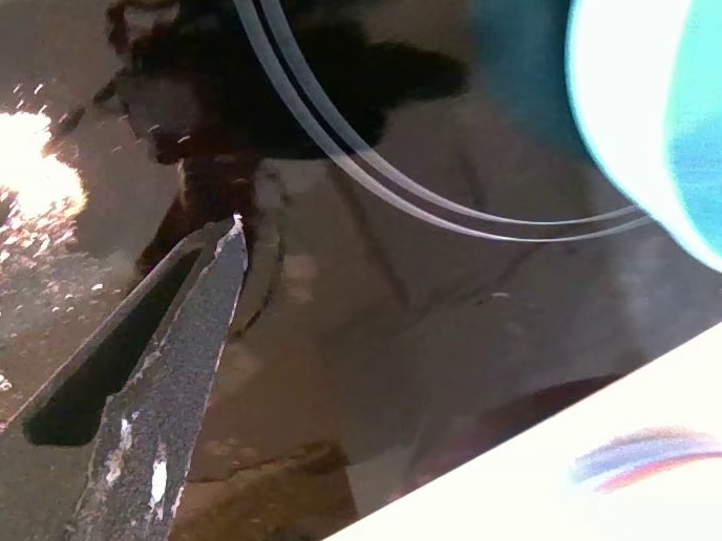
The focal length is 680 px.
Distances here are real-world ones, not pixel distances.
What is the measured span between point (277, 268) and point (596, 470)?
15.2cm

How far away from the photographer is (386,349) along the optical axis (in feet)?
0.703

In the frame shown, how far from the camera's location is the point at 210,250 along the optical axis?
0.380ft

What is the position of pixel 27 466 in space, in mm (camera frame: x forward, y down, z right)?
(76, 21, -35)

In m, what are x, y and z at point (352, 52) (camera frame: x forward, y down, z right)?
(0.169, -0.053, -0.002)

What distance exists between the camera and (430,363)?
22.1cm

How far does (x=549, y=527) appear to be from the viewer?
272 mm

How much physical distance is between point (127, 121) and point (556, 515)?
216 mm

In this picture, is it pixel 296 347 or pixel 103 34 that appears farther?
pixel 296 347

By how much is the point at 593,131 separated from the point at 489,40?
3.7cm

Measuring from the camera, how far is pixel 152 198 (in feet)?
0.577

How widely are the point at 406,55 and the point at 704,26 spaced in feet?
0.278

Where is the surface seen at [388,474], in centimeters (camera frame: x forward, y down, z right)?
(24.1, 7.2, 1.0)

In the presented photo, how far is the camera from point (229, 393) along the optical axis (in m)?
0.210

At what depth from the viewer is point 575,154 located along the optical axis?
0.195 metres

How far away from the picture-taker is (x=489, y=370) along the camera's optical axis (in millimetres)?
228

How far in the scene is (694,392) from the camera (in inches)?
9.95

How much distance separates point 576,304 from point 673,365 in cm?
5.6

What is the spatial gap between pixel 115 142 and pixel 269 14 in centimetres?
4.7

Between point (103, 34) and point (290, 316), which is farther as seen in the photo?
point (290, 316)
